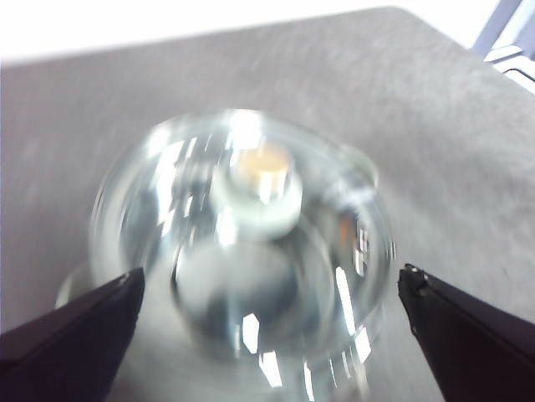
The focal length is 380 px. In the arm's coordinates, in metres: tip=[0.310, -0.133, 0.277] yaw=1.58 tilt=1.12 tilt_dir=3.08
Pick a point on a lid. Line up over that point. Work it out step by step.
Lid: pixel (242, 243)
Where the gripper would land: below the picture
Offset right in the picture ≈ 0.000 m
Offset up in the picture ≈ 0.199 m
Picture right, in the arm's axes = (cos(yaw), sin(yaw)) = (cos(1.58), sin(1.58)) = (-0.009, 1.000)
Picture up, in the arm's axes = (-sin(yaw), cos(yaw)) = (-1.000, -0.009)
Move = offset right × picture right + offset up × picture up = 0.000 × (-0.009, 1.000) + 0.199 × (-1.000, -0.009) = (-0.199, -0.002) m
New position = tip + move = (0.310, -0.133) + (-0.199, -0.002) = (0.111, -0.135) m
Distance to move = √((-0.199)² + (-0.002)²) = 0.199 m
Lined up before the move (within 0.02 m)? 0.199 ≥ 0.02, so no
